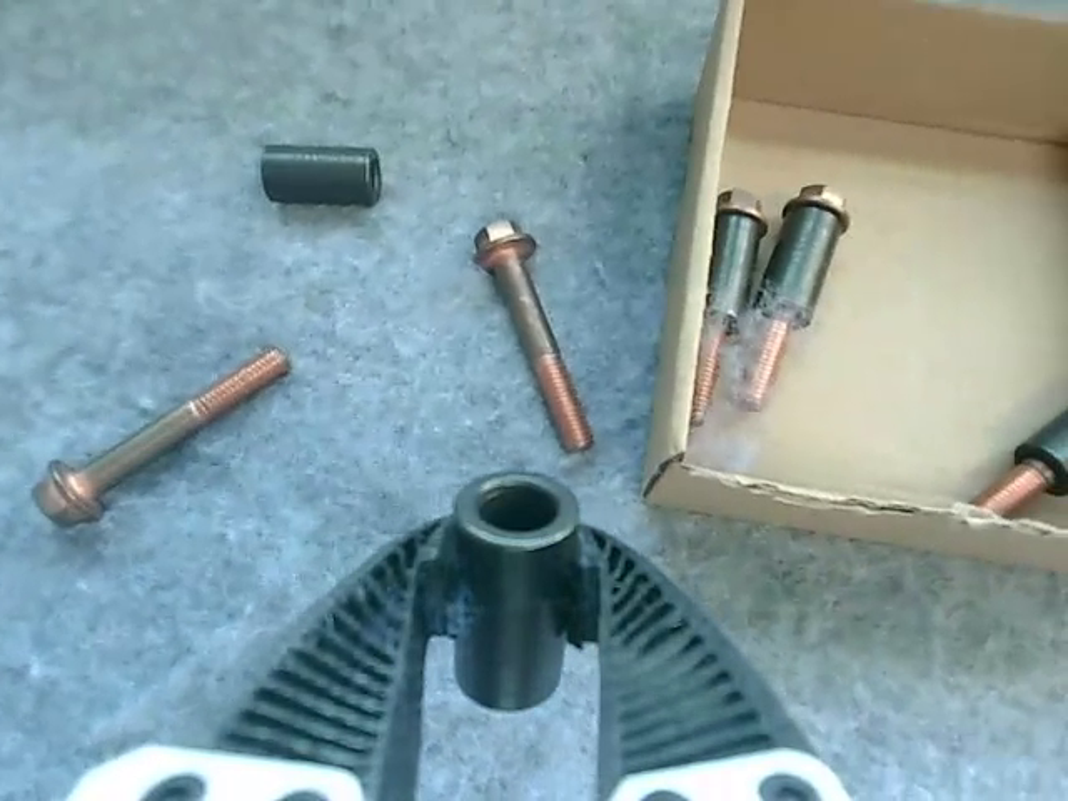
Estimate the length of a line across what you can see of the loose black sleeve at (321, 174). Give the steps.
True span: about 1.7 cm
Opposite edges: (321, 147), (321, 204)
Span in the image = 204 - 147 = 57 px
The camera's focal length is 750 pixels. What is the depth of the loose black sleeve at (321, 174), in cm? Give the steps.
Distance from the camera = focal length * true span / span in the image = 750 * 1.7 / 57 = 22.4 cm
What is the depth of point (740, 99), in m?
0.267
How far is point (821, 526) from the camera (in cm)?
20.2
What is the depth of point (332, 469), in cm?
22.0
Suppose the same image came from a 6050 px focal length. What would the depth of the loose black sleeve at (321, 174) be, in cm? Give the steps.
Distance from the camera = focal length * true span / span in the image = 6050 * 1.7 / 57 = 180.4 cm
